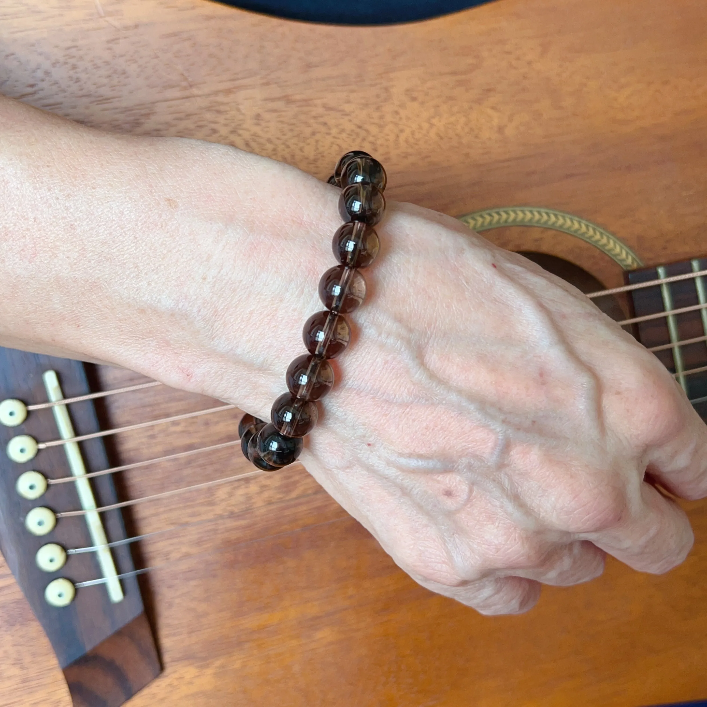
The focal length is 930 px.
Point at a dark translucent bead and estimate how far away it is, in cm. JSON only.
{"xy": [326, 334], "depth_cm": 20.6}
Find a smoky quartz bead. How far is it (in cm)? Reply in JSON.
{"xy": [310, 377], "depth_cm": 20.7}
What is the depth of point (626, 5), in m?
0.28
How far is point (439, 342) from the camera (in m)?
0.22
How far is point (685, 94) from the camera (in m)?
0.28
